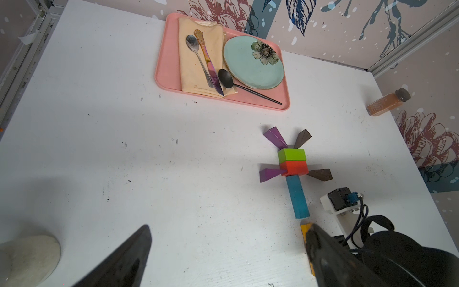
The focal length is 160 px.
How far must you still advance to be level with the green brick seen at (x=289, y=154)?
10.9 inches

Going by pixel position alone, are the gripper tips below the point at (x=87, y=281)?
no

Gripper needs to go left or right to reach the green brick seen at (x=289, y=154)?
right

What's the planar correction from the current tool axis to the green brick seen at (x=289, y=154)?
right by 5.9 inches; down by 4.8 inches

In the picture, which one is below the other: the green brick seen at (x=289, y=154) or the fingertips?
the fingertips

